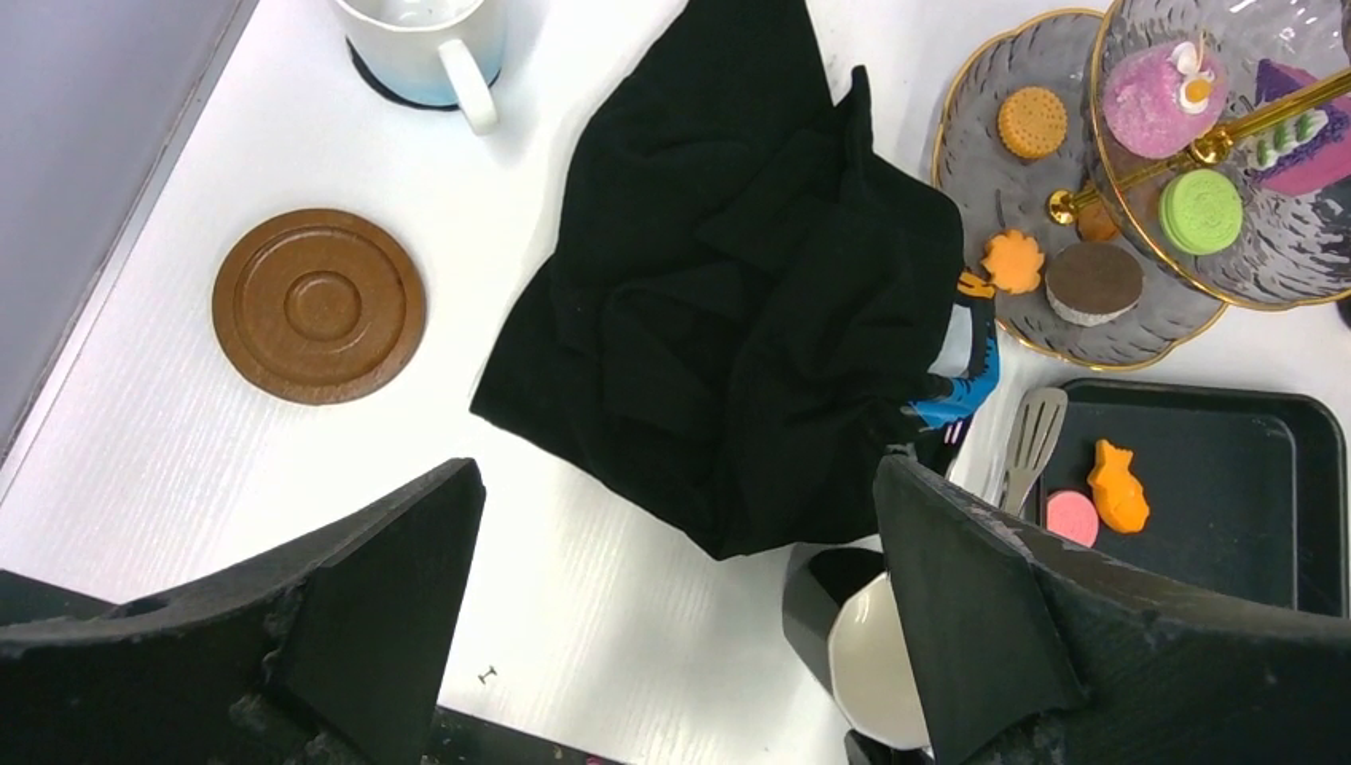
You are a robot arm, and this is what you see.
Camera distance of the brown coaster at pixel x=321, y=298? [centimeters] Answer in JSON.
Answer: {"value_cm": 38.4}
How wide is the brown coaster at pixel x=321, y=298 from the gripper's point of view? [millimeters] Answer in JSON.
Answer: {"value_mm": 111}
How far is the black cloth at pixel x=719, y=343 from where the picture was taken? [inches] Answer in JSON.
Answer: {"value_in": 14.6}
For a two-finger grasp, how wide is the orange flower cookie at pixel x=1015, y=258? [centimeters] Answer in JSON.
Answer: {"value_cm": 3.9}
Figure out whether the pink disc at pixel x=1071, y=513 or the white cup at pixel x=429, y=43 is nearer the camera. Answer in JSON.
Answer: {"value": "white cup"}
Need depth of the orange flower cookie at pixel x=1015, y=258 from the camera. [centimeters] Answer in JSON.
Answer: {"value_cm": 45.2}
